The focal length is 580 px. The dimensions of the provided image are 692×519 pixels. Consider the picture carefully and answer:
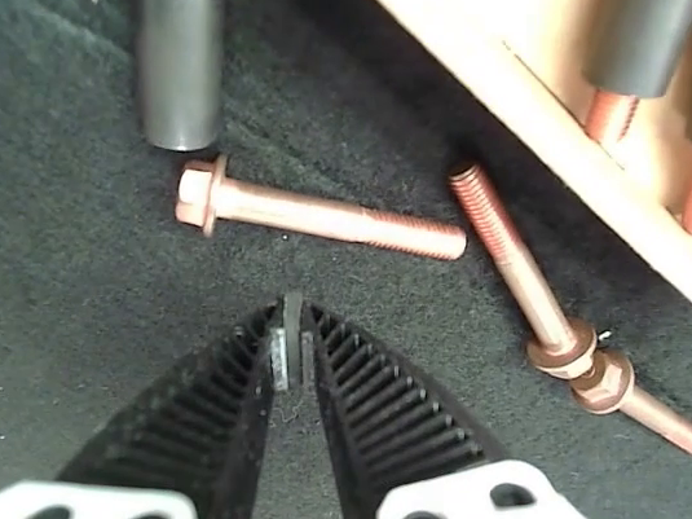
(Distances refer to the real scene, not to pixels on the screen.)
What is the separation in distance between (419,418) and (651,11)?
88 millimetres

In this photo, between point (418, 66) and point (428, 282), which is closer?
point (418, 66)

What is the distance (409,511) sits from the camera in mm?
75

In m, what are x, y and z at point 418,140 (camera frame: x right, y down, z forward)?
(0.017, -0.029, 0.139)

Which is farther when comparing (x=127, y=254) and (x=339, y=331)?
(x=127, y=254)

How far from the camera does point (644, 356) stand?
0.171 m

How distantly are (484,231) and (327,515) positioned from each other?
141 mm

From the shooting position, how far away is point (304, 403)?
194mm

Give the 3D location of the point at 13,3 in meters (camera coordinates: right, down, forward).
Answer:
(-0.072, -0.056, 0.128)

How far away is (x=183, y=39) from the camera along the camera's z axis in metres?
0.117

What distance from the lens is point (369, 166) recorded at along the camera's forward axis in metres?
0.144

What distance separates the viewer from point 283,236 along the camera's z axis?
0.157 meters

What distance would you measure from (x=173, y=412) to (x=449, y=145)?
86 mm

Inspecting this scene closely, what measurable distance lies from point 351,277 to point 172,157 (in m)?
0.057

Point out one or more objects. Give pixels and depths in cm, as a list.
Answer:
- loose copper-coloured bolt [321, 209]: 14.2 cm

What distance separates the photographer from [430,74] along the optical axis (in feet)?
0.426

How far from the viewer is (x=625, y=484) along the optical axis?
8.05 inches

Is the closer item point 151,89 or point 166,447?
point 166,447
